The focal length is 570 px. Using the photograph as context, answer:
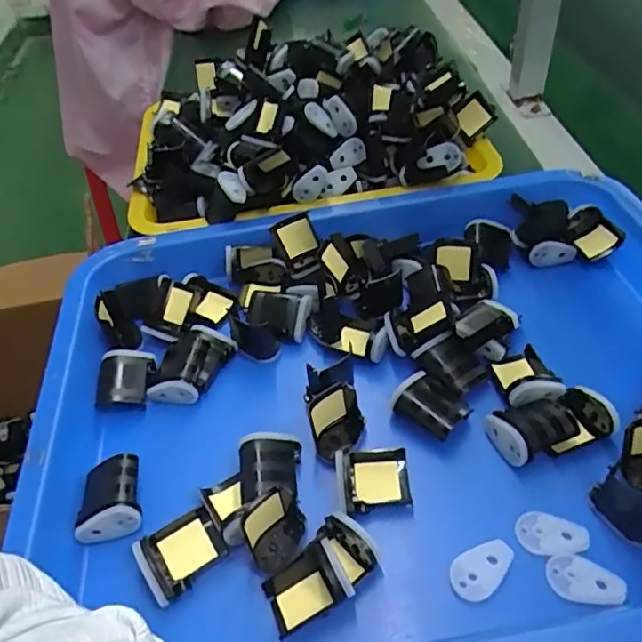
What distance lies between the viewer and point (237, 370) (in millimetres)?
394

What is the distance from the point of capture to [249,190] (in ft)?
1.488

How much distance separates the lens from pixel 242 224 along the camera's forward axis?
1.474 ft

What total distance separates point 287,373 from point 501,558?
179 millimetres

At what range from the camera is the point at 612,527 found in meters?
0.296

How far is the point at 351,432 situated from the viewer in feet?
1.133

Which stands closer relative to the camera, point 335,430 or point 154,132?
point 335,430

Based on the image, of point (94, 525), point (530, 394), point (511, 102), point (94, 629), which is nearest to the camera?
point (94, 629)

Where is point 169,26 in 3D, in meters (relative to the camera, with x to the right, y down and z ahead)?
(-0.246, -0.478, 0.922)

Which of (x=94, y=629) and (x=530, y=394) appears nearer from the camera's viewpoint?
(x=94, y=629)

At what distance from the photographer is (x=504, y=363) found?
0.377m

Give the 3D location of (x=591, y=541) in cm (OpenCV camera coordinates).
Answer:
(13.8, 11.3, 29.0)

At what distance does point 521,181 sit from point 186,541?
361 mm

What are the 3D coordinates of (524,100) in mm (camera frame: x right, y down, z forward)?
(223, -241, 624)

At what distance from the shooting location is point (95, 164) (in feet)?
3.819

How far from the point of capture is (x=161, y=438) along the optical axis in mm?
377

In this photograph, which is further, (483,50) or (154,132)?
(483,50)

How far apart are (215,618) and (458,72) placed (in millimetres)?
476

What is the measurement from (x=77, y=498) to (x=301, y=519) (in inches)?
5.28

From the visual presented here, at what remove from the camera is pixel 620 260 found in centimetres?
42.6

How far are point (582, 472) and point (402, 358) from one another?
0.415ft

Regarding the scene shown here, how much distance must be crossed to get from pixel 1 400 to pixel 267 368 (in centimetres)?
99.9

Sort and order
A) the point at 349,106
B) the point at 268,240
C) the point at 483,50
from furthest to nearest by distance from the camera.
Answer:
the point at 483,50, the point at 349,106, the point at 268,240
